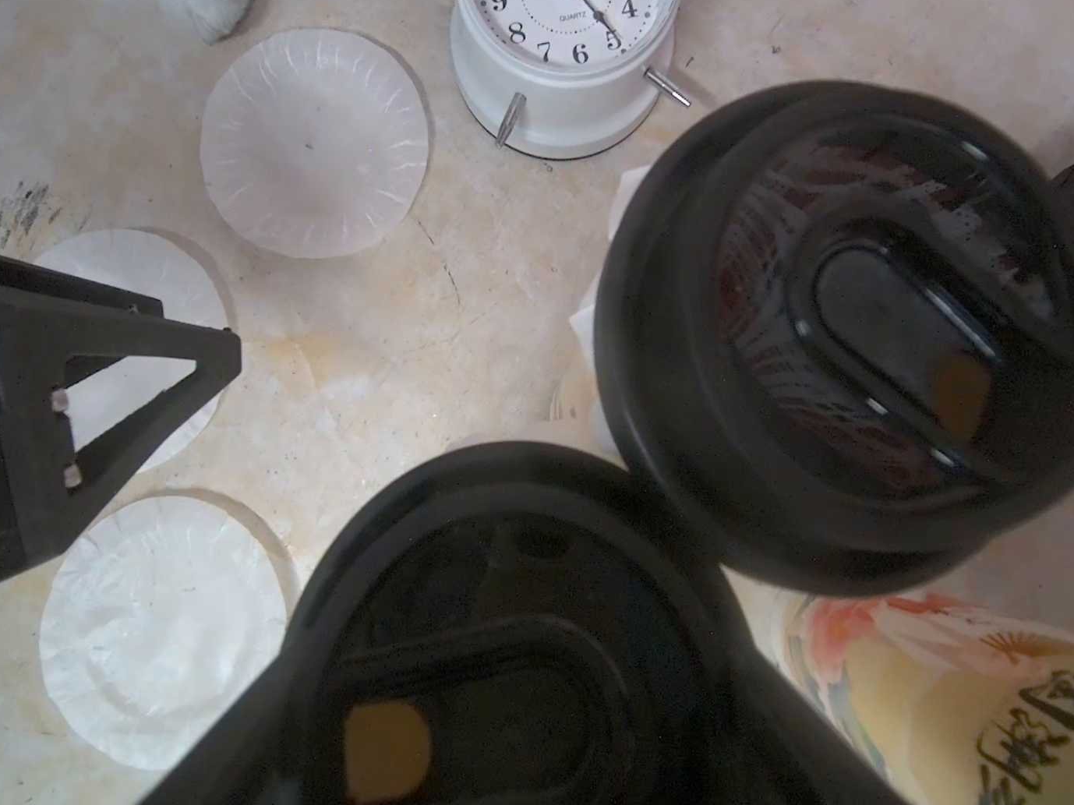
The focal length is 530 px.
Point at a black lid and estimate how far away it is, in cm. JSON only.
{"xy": [858, 350], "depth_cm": 7.2}
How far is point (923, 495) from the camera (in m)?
0.07
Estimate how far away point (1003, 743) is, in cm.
12.2
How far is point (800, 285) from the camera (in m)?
0.07
